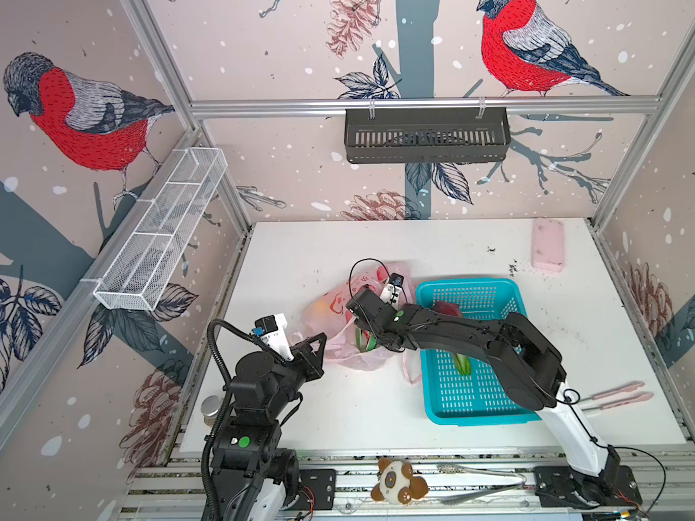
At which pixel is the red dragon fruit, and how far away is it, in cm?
(440, 307), 93.2 cm
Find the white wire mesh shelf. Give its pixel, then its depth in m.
(145, 258), 0.745 m
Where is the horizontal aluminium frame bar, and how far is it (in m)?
(196, 107), 0.963 m
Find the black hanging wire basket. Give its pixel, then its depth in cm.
(404, 135), 109.9 cm
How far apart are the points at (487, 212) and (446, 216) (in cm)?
14.1
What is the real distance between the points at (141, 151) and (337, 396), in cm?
71.2
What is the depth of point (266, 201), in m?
1.234
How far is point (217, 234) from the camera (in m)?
1.148
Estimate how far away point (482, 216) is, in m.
1.281
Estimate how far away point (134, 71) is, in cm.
87.6
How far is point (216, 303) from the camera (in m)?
1.114
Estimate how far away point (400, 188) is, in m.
1.201
